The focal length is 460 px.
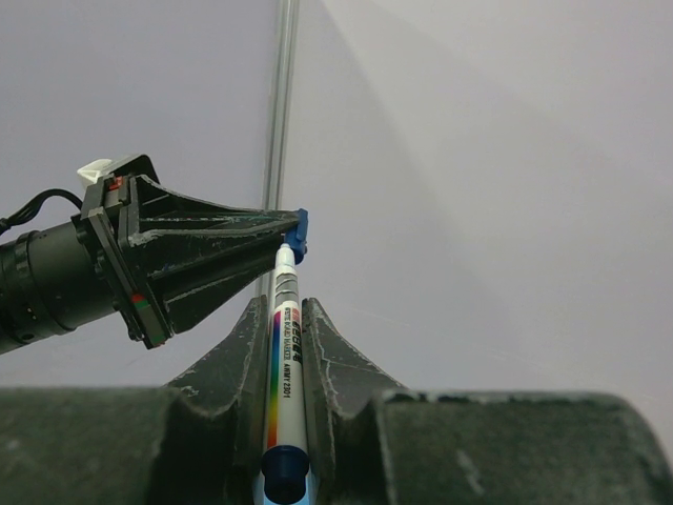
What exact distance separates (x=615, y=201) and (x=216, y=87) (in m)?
0.646

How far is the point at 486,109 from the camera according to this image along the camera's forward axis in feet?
2.361

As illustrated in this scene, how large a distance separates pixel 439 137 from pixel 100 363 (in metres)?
0.662

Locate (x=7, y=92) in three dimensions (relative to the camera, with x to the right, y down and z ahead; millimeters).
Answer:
(-410, -201, 525)

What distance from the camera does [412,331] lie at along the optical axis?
0.821 m

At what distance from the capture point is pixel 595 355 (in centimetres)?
67.8

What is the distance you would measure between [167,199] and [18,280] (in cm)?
8.7

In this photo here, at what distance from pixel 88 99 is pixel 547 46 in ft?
2.135

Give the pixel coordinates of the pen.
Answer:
[282, 352]

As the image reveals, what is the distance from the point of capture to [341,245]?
0.881 meters

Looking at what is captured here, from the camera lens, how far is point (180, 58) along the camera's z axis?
722mm

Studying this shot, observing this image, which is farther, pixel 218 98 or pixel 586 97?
pixel 218 98

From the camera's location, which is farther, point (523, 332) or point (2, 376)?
point (523, 332)

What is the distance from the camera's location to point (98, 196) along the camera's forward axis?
23.0cm

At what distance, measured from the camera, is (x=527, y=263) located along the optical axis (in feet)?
2.339

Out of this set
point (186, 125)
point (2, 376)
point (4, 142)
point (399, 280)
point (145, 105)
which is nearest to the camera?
point (4, 142)

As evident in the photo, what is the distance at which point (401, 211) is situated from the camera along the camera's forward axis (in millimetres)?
811

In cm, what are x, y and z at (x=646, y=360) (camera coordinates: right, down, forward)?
(41.2, 14.5, 64.8)
